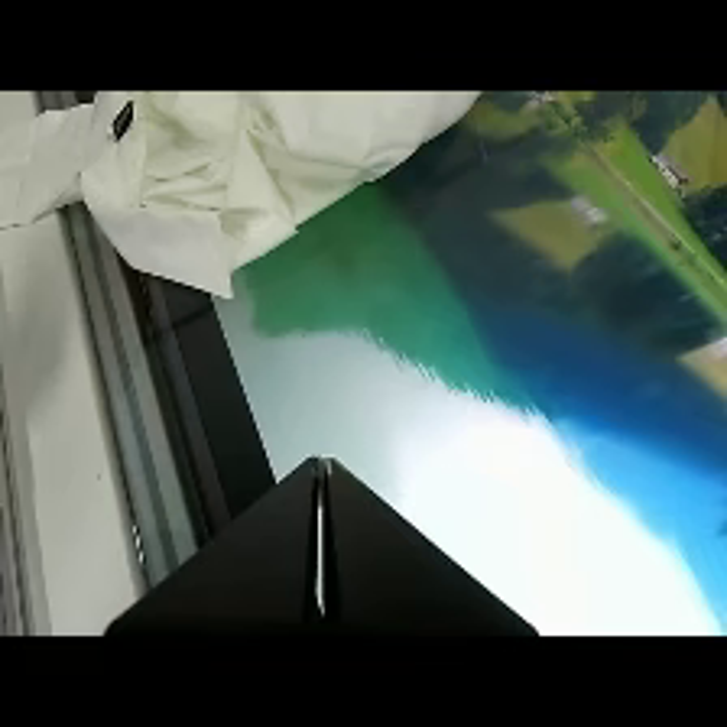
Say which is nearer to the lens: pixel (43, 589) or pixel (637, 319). pixel (637, 319)
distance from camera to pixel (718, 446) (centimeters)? 38.9
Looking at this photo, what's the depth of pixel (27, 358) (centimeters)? 63.7
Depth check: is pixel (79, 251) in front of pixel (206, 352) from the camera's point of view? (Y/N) N
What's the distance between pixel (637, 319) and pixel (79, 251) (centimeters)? 48.8
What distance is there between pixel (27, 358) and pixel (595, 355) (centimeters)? 45.7
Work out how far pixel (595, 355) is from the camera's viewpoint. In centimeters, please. 43.7
